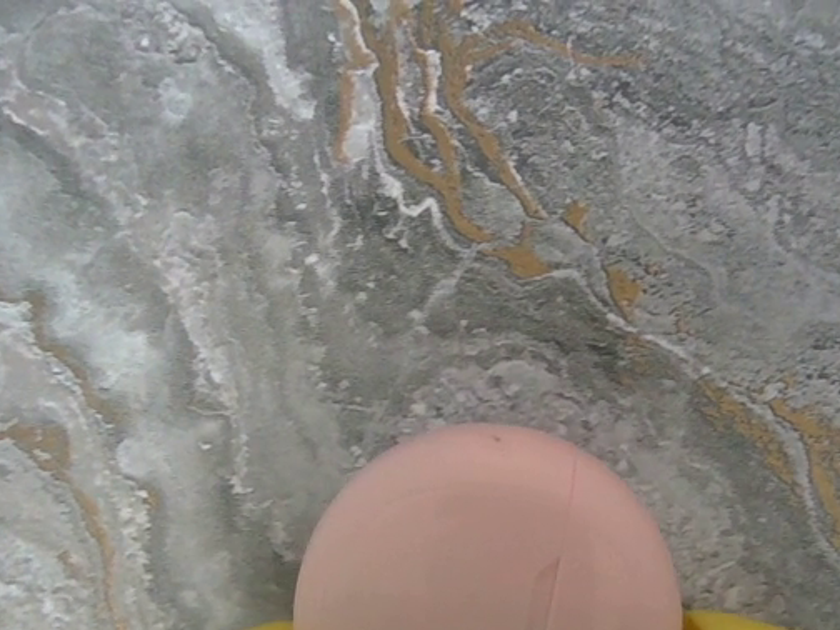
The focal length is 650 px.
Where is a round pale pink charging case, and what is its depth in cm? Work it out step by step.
Position in the image: (489, 615)
Edge pixels: (294, 612), (680, 612)
Size in the image = 680 − 294 = 386 px
Actual size ≈ 4.7 cm
Depth = focal length × actual size ÷ size in the image = 650 × 4.7 ÷ 386 = 7.9 cm
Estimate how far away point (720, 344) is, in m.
0.096
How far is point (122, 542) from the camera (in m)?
0.099
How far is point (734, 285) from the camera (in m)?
0.096
